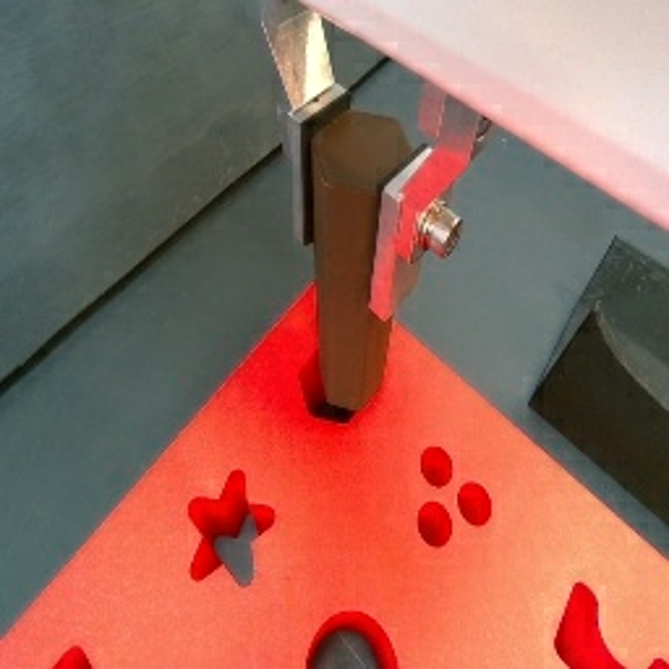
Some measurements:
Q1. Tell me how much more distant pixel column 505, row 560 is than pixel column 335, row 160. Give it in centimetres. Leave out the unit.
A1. 4

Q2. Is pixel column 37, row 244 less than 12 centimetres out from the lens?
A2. No

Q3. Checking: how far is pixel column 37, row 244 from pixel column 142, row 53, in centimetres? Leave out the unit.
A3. 12

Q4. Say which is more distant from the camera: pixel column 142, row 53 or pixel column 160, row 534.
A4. pixel column 142, row 53

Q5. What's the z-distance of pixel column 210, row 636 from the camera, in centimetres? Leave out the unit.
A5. 16

